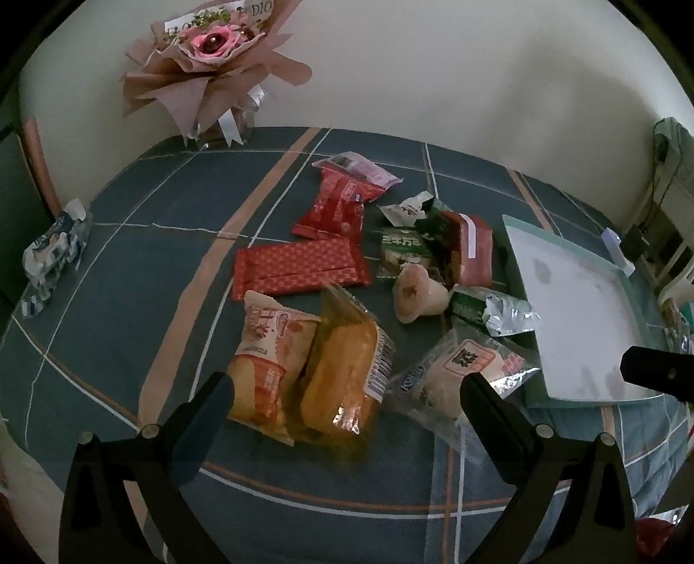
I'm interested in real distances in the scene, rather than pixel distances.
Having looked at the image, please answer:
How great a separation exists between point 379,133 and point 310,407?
1.747 ft

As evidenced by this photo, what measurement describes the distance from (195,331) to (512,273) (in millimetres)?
303

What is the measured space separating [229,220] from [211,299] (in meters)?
0.112

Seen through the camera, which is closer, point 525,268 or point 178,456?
point 178,456

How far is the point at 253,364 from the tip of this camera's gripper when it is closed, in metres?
0.054

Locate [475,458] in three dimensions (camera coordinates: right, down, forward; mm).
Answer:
(92, 113, 147)

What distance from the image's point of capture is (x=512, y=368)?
0.466 feet

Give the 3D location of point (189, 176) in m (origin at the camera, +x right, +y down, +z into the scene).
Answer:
(-0.251, -0.195, 0.343)

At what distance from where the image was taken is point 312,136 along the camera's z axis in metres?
0.446

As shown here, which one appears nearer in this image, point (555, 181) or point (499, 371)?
point (499, 371)

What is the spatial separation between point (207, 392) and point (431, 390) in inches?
4.84

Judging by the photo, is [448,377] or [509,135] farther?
[509,135]

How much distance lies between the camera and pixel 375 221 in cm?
28.8

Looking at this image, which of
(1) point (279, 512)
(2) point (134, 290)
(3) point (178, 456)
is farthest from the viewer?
(2) point (134, 290)

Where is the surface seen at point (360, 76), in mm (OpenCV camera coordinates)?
(29, -430, 384)

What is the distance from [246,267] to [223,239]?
0.059 m

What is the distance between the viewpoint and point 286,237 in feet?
0.865

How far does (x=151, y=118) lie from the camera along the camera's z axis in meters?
0.408

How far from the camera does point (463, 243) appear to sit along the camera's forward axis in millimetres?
213

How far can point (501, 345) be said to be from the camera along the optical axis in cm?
15.3

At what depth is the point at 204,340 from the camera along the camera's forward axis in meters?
0.189

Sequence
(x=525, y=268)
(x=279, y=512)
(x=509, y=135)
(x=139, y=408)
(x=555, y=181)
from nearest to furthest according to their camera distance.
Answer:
(x=279, y=512) < (x=139, y=408) < (x=525, y=268) < (x=509, y=135) < (x=555, y=181)

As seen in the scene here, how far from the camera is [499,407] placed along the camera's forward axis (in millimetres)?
75

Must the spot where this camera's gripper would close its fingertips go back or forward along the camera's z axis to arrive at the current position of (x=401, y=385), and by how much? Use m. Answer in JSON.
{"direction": "forward", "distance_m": 0.030}

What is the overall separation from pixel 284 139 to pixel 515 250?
431mm

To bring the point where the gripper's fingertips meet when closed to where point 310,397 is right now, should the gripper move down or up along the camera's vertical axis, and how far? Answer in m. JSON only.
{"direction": "down", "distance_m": 0.020}

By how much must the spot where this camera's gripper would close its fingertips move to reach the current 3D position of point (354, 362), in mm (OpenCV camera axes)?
(5, 0, 12)
